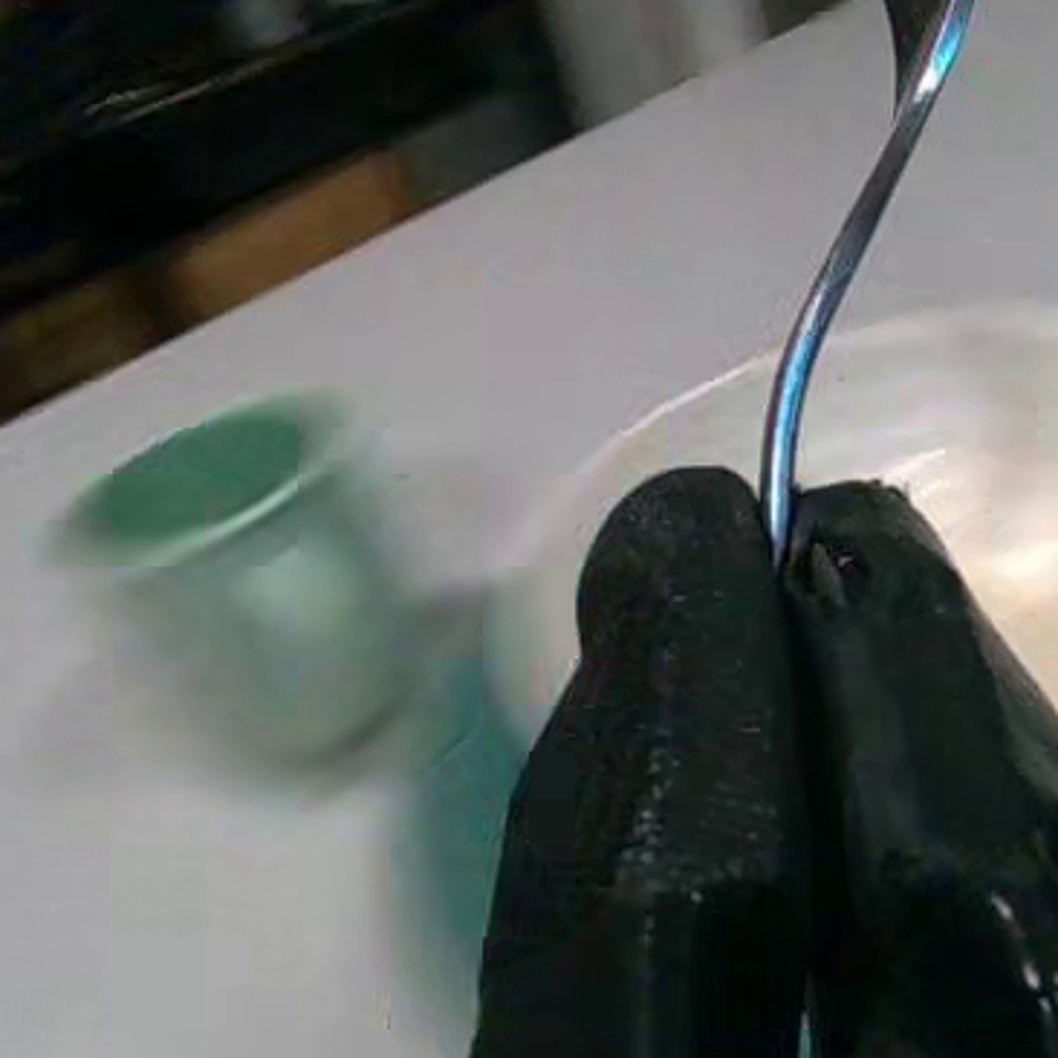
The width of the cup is 6.4 centimeters.
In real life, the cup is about 10.0 centimeters long.
